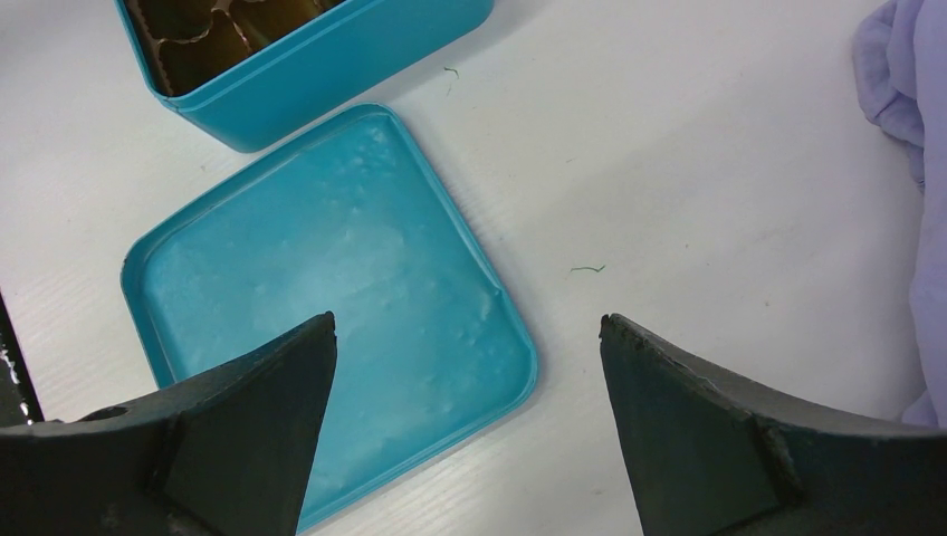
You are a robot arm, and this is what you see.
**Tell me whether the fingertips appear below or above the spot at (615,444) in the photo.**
Above.

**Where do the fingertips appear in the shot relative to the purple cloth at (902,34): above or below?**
Below.

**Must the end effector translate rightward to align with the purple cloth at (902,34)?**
Yes.

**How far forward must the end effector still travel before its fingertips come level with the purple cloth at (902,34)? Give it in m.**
0.132 m.

